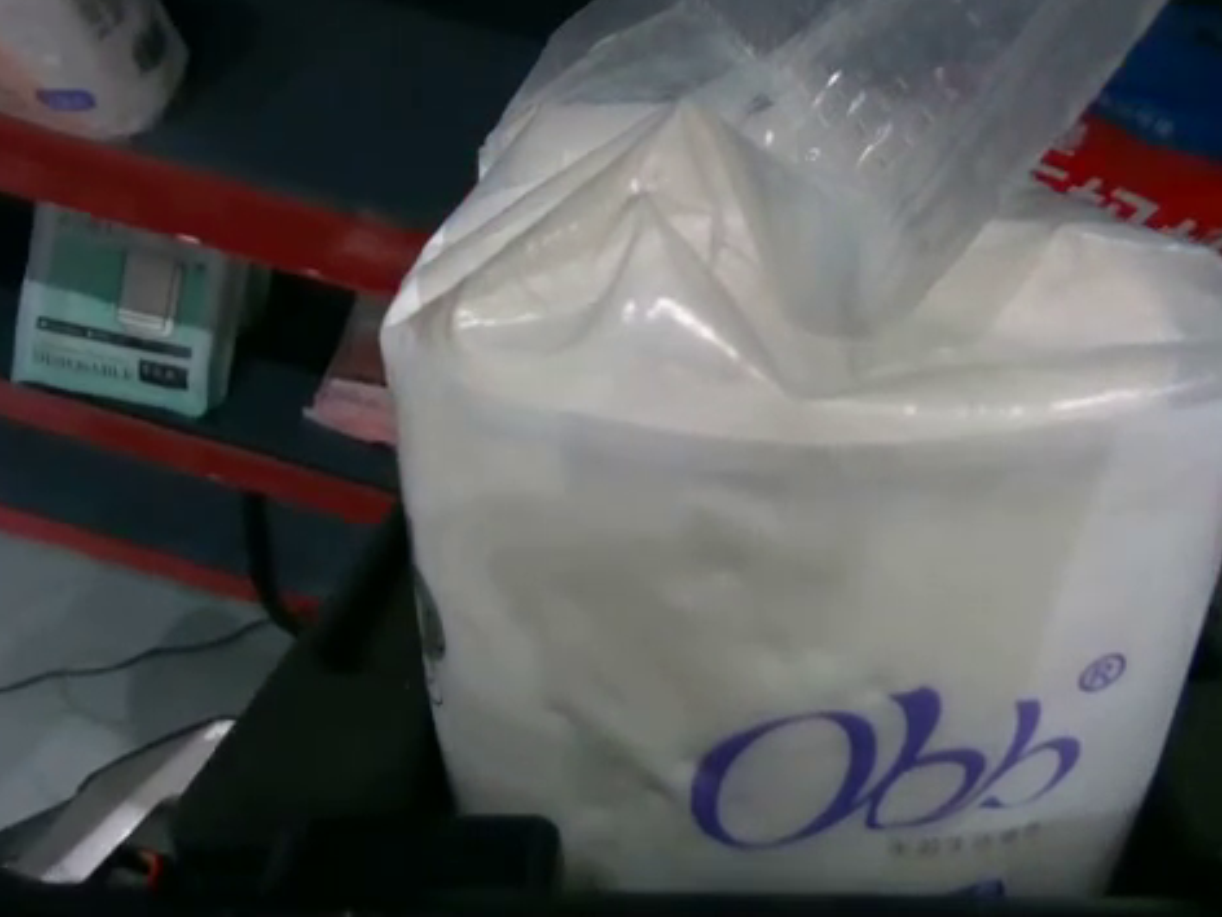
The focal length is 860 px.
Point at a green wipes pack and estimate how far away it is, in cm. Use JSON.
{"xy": [133, 296], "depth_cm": 75.6}
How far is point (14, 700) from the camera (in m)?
1.202
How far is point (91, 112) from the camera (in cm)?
40.2
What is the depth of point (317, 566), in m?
1.149
